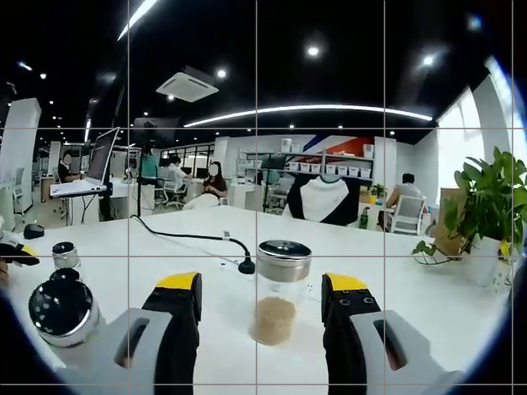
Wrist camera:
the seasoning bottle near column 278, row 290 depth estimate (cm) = 15
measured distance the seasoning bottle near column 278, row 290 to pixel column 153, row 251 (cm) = 34
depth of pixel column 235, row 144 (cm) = 538
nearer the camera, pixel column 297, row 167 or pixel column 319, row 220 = pixel column 319, row 220
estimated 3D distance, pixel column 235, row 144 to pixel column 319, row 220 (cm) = 498
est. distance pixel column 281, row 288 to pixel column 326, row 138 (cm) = 534
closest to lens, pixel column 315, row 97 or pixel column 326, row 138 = pixel column 315, row 97
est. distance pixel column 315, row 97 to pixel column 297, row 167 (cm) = 216
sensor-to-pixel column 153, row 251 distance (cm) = 34
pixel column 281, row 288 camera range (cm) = 14
